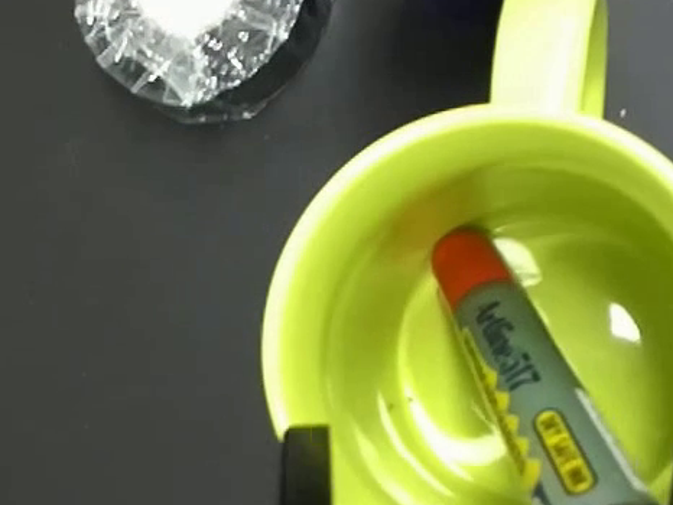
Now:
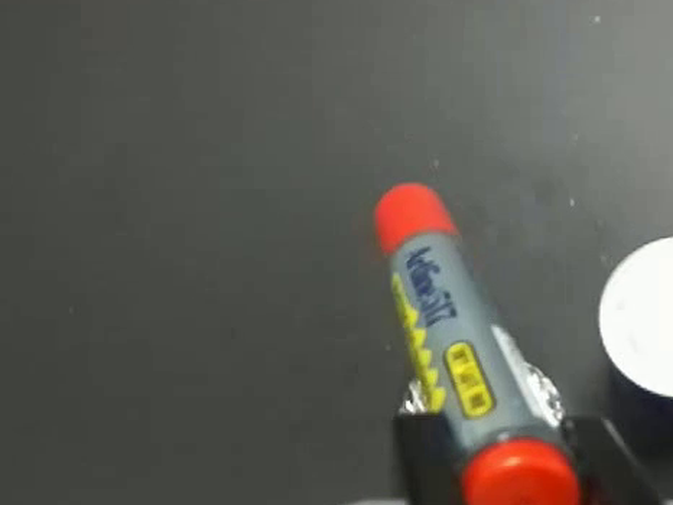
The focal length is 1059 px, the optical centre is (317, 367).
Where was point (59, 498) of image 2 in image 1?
out of view
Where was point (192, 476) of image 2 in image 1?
out of view
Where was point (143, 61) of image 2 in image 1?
out of view
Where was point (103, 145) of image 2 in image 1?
out of view
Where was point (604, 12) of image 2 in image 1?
out of view
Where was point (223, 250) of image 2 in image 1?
out of view
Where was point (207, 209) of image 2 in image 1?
out of view
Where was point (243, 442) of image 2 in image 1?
out of view
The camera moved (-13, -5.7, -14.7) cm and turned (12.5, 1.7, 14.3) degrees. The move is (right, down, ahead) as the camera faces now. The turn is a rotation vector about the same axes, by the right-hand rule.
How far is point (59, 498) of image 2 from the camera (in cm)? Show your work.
Match in image 1: out of view, so can't triangulate
Depth ≈ 53.1 cm
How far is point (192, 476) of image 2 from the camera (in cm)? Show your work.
Match in image 1: out of view, so can't triangulate
Depth ≈ 51.1 cm
